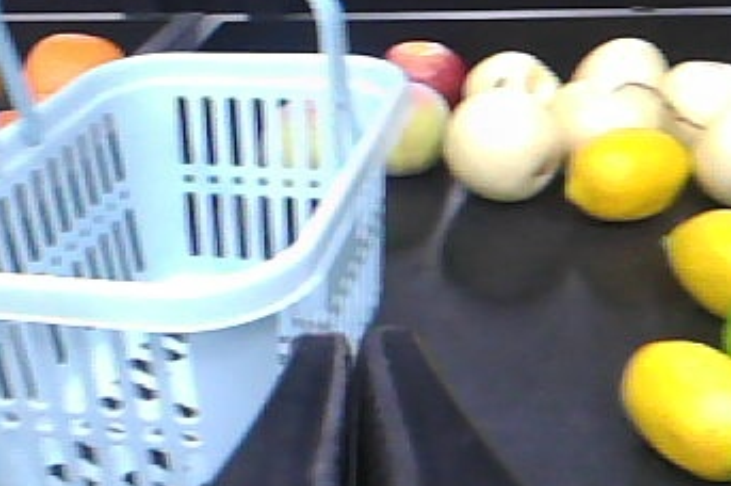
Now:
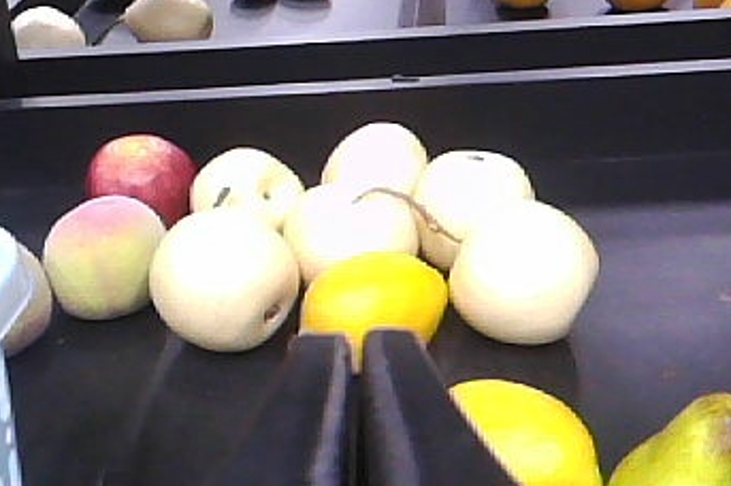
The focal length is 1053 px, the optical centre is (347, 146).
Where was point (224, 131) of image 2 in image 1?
[486, 42]
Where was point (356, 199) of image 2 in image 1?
[615, 89]
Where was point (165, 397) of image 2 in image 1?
[458, 227]
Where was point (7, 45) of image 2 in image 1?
out of view
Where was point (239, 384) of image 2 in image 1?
[516, 223]
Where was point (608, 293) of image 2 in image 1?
out of view
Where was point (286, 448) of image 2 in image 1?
on the gripper
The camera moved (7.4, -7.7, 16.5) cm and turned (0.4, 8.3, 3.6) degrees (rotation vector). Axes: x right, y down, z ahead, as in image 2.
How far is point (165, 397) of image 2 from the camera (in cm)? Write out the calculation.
Match in image 1: (458, 227)
Lens distortion: small
Without the rotation = (458, 227) rotated by (-0.4, -8.3, -3.6) degrees = (310, 232)
Disparity in y = 232 − 397 = -165 px
Pixels from centre = 232 − 146 = 86 px
Depth = (focal length × move down − pixels from centre × move ahead) / disparity = (1053 × (-7.7) − 86 × 16.5) / (-165) = (-8108.1 − 1419) / (-165) = -9527.1 / (-165) = 57.7 cm
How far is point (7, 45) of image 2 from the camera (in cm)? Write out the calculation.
Match in image 1: out of view, so can't triangulate
Depth ≈ 89.4 cm
